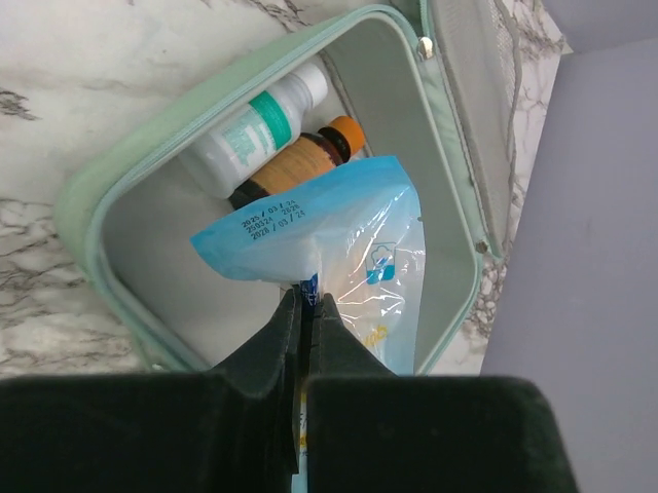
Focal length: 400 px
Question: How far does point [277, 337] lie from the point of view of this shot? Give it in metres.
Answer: 0.099 metres.

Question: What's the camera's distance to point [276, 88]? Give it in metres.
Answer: 0.231 metres.

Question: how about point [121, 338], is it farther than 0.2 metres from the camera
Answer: Yes.

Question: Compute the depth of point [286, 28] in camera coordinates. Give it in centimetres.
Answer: 28.0 centimetres.

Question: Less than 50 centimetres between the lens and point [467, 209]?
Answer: Yes.

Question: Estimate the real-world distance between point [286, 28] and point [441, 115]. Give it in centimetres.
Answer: 12.4 centimetres.

